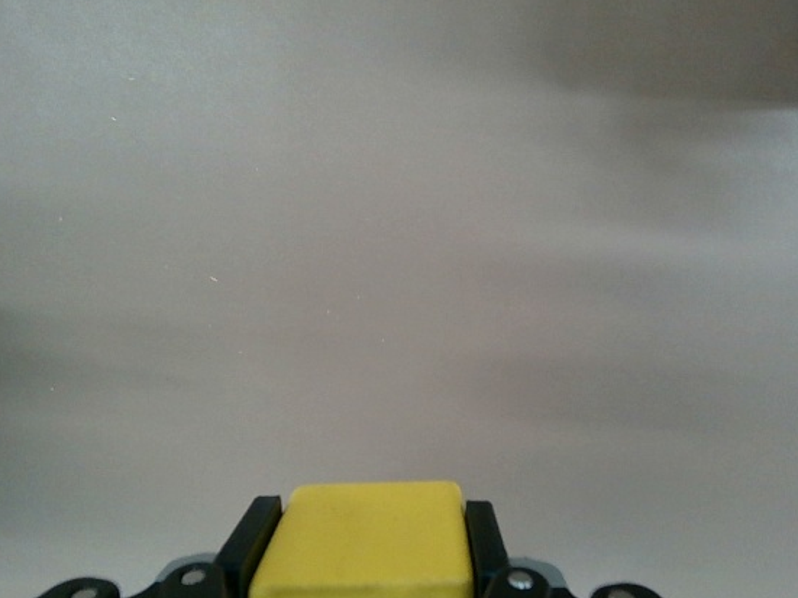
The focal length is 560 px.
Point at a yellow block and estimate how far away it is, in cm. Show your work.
Location: (362, 585)
Edge pixels: (255, 577), (471, 577)
Span in pixels = 471 - 255 = 216 px
Actual span ≈ 4.7 cm
Depth = focal length × actual span / span in pixels = 560 × 4.7 / 216 = 12.2 cm
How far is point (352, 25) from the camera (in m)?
0.417
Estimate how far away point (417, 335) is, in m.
0.497
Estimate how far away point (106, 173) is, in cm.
44.5
